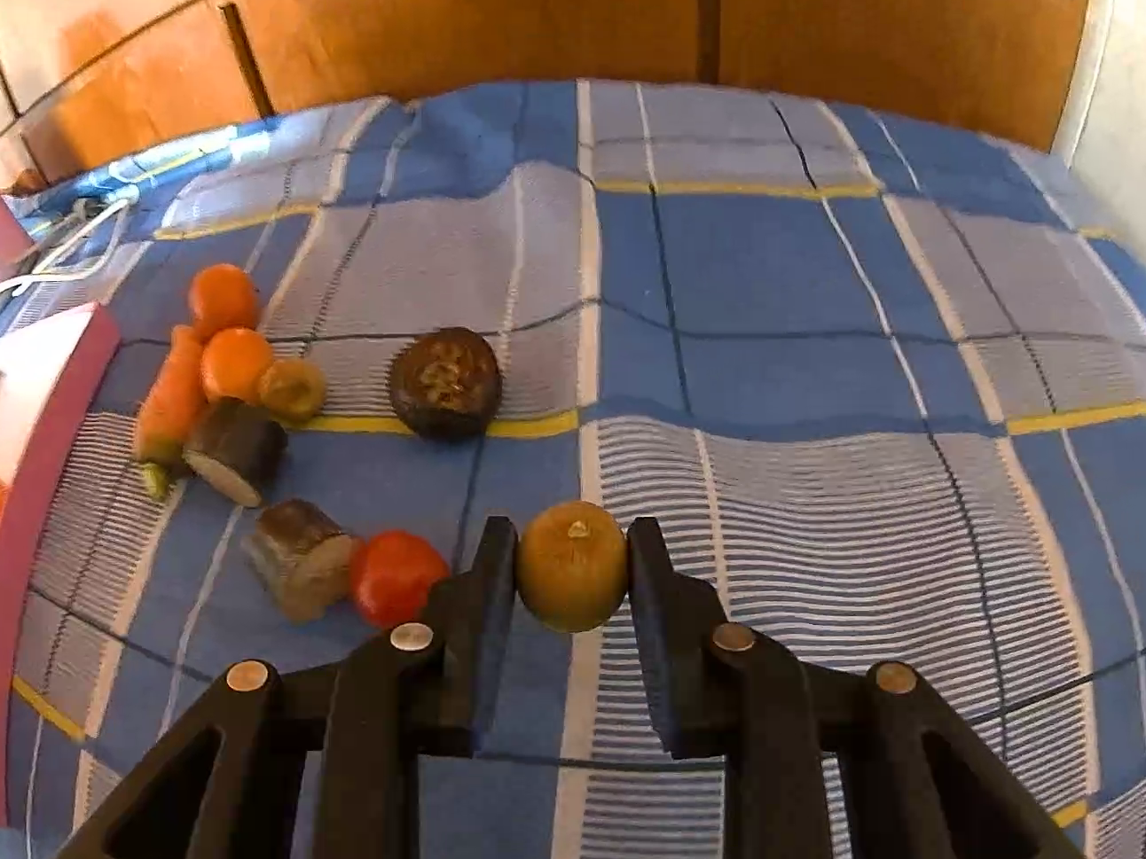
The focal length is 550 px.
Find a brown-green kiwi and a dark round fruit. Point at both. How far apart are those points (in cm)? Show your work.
Brown-green kiwi: at (571, 567), depth: about 10.9 cm
Dark round fruit: at (447, 383), depth: about 18.2 cm
Gap in the image plane: about 5.7 cm
Depth gap = 18.2 - 10.9 = 7.3 cm
Straight-line distance = sqrt(gap in the image plane^2 + depth gap^2) = sqrt(5.7^2 + 7.3^2) = 9.3 cm
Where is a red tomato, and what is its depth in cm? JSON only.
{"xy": [396, 573], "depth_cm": 13.6}
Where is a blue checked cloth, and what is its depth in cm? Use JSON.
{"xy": [760, 301], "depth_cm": 22.2}
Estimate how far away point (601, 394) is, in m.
0.181
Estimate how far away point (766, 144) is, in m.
0.298
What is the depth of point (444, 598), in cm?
8.8
